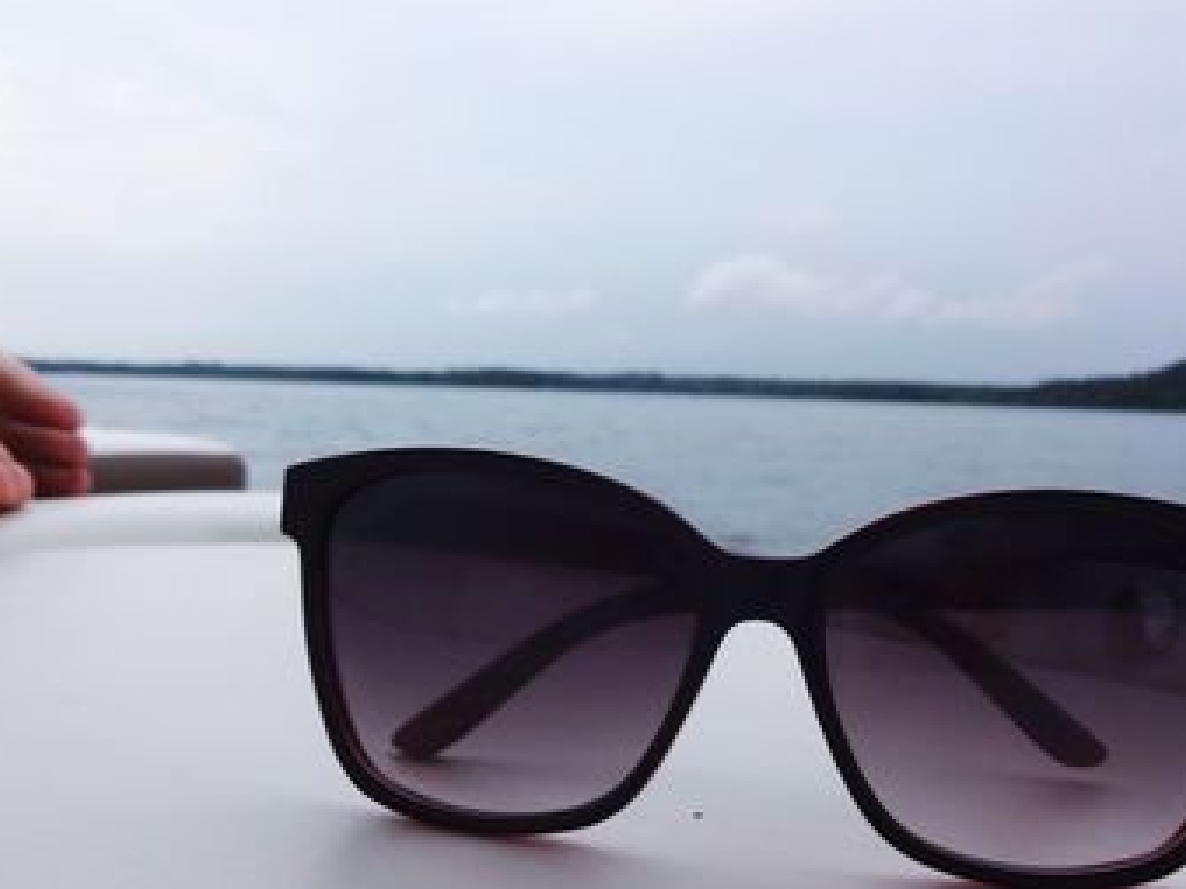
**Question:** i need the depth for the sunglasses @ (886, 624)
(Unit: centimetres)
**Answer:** Around 22.6 cm.

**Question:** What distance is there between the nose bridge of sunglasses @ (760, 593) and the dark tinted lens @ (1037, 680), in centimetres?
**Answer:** Around 4.0 cm.

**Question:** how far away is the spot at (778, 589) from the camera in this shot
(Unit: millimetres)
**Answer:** Around 226 mm.

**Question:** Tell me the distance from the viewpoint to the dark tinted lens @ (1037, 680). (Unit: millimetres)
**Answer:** Around 223 mm.

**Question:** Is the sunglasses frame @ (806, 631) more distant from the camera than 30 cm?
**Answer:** No.

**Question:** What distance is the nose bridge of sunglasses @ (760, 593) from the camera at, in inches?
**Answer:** Around 8.9 in.

